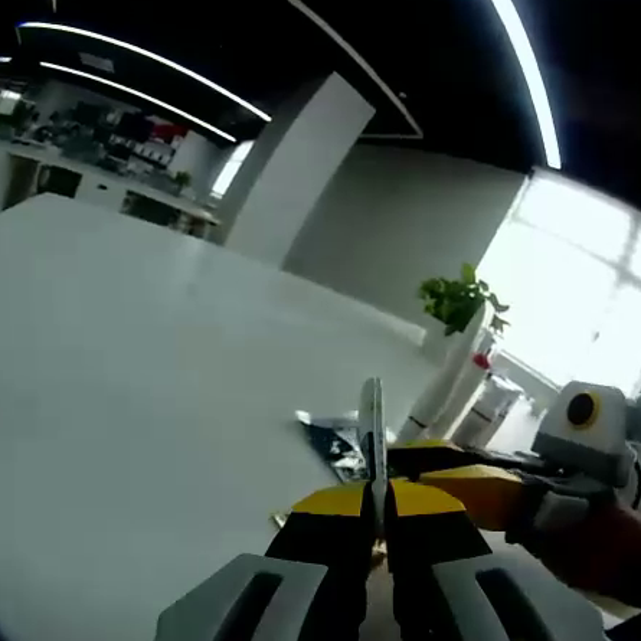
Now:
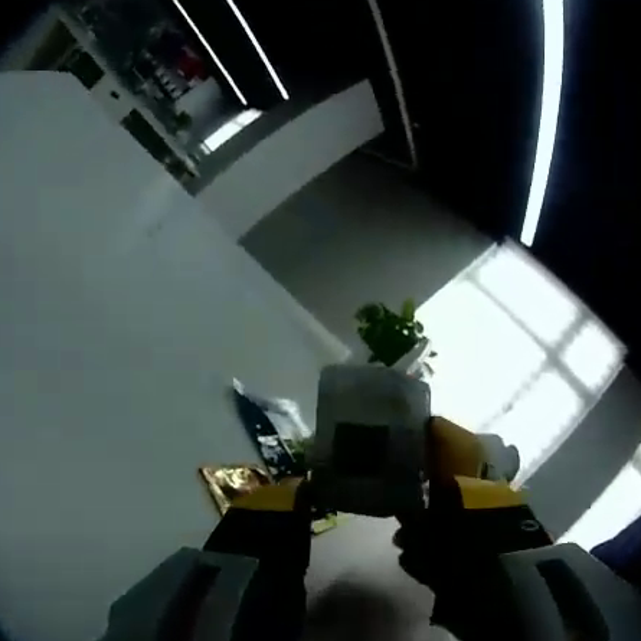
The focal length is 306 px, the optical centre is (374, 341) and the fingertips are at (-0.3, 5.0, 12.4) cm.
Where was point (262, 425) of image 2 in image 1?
[337, 447]
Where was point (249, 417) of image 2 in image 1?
[321, 443]
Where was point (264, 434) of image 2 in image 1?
[339, 457]
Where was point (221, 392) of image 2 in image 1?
[285, 426]
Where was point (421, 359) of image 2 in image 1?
[493, 315]
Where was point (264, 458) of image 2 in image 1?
[341, 480]
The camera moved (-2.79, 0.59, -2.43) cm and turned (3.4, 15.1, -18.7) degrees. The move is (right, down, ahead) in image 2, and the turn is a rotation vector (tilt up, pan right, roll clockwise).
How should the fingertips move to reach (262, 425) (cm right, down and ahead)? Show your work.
Same point in image 1: (337, 447)
Lens distortion: too large to triangulate
Estimated depth: about 26.5 cm
Right of the camera: about -10.4 cm
Down from the camera: about 7.9 cm
Offset = (right, down, depth) - fingertips = (-10.4, 7.9, 26.5) - (-0.3, 5.0, 12.4) = (-10.1, 2.9, 14.1) cm
Between the fingers? no
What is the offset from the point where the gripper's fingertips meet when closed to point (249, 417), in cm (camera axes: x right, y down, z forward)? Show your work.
Same point in image 1: (321, 443)
Lens distortion: too large to triangulate
Estimated depth: about 25.7 cm
Right of the camera: about -11.4 cm
Down from the camera: about 6.9 cm
Offset = (right, down, depth) - fingertips = (-11.4, 6.9, 25.7) - (-0.3, 5.0, 12.4) = (-11.1, 1.9, 13.3) cm
Between the fingers? no
